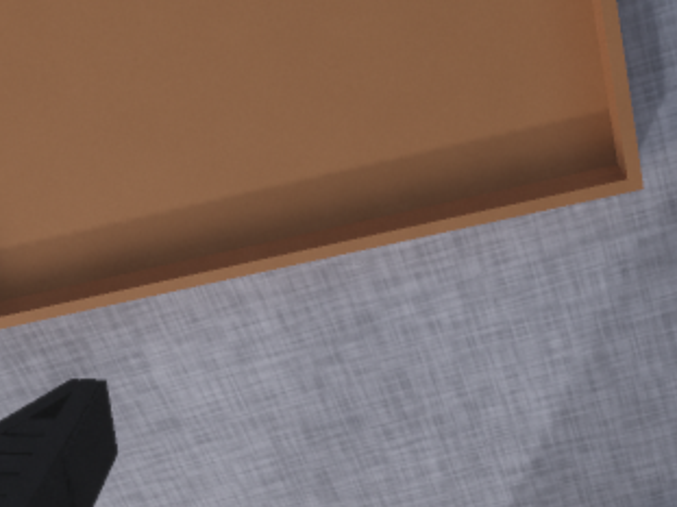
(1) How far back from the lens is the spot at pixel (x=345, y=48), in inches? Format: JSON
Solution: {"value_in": 8.2}
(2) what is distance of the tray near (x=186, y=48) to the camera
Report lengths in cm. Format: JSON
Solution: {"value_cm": 21.2}
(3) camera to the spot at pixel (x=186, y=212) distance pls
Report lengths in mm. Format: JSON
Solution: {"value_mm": 231}
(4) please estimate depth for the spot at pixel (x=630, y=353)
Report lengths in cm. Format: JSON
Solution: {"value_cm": 23.9}
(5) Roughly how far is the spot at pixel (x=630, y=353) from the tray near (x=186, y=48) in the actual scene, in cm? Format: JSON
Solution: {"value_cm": 14.9}
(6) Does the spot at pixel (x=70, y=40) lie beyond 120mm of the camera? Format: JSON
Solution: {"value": true}
